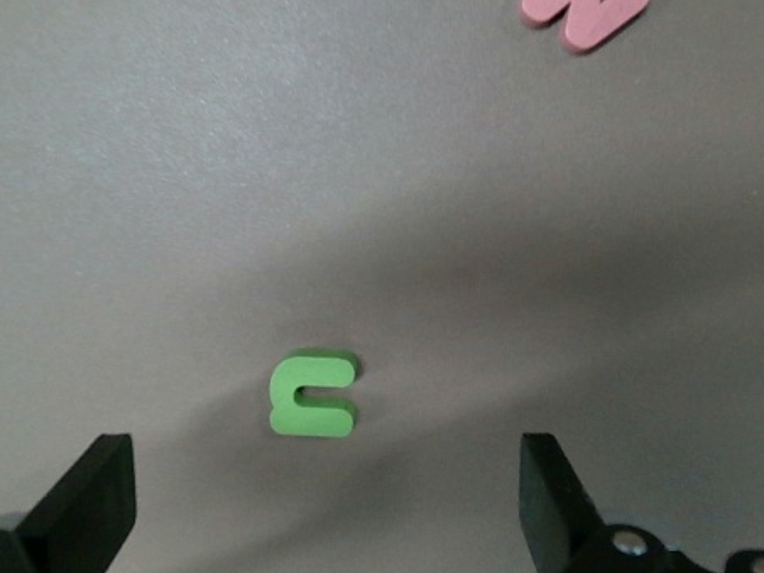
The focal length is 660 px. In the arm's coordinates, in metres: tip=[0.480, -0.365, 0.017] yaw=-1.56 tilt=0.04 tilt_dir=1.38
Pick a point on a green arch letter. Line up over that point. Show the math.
Green arch letter: pixel (300, 413)
Spot straight below the gripper: (336, 414)
Gap right in the picture: about -0.011 m
Gap up in the picture: about 0.000 m
Picture right, in the arm's axes = (cos(yaw), sin(yaw)) = (cos(-1.56), sin(-1.56)) = (0.011, -1.000)
Picture up, in the arm's axes = (-sin(yaw), cos(yaw)) = (1.000, 0.011)
Move = gap right * picture right + gap up * picture up = -0.011 * (0.011, -1.000) + 0.000 * (1.000, 0.011) = (0.000, 0.011) m
Goal = tip + move = (0.480, -0.365) + (0.000, 0.011) = (0.480, -0.354) m
Distance to move = sqrt(0.000^2 + 0.011^2) = 0.011 m
Lined up already (within 0.02 m)? 0.011 < 0.02, so yes
